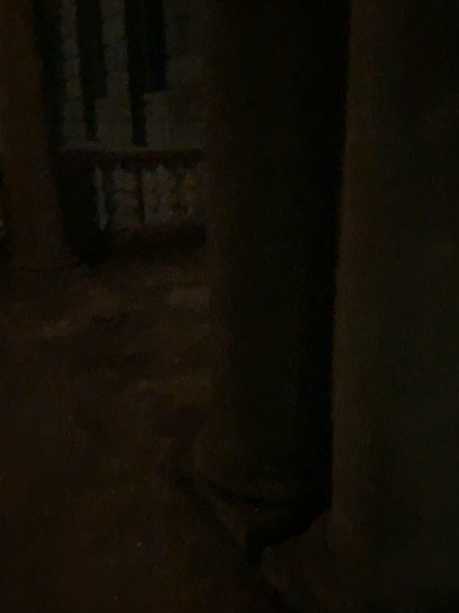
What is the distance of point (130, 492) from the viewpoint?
86.6 inches

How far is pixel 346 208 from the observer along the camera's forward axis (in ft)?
4.18

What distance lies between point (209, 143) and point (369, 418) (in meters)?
0.92

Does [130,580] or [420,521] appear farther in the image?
[130,580]

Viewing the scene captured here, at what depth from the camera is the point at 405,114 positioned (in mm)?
1115

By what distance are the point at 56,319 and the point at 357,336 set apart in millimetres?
3268

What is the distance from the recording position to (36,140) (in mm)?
4725

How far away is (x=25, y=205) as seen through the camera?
15.8ft

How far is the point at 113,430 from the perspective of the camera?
2.66 meters

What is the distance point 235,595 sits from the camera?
1745 mm

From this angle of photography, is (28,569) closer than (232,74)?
No

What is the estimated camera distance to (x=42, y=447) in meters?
2.53

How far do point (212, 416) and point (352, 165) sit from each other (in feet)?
3.54

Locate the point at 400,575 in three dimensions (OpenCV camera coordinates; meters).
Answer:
(0.39, 0.62, 1.39)

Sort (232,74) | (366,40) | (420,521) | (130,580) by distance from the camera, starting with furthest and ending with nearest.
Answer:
(130,580) → (232,74) → (420,521) → (366,40)

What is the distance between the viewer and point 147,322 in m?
4.09

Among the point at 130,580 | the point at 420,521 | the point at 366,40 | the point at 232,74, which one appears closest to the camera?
the point at 366,40

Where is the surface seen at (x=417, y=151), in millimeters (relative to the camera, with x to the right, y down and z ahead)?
(351, -289, 1123)

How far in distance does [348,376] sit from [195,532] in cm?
96

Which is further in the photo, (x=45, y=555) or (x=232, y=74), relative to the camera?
(x=45, y=555)

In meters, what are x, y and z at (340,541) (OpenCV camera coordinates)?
(0.27, 0.58, 1.49)

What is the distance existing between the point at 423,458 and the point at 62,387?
2228 millimetres

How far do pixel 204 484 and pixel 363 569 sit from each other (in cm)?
74
